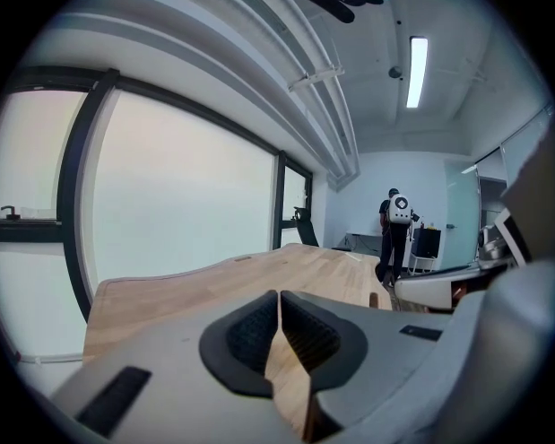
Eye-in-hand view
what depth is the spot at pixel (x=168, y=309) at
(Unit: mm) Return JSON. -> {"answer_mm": 269}
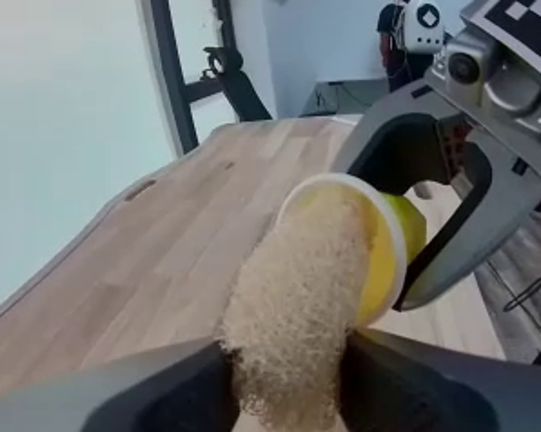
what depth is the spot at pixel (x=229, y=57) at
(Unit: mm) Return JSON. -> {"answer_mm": 1212}
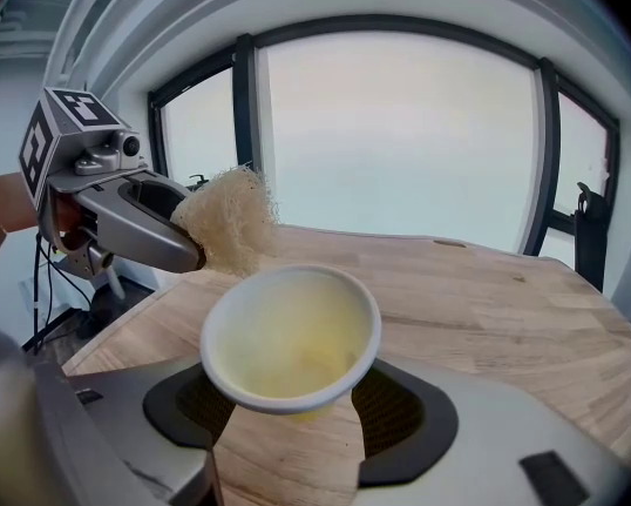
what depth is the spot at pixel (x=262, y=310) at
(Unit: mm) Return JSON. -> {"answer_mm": 81}
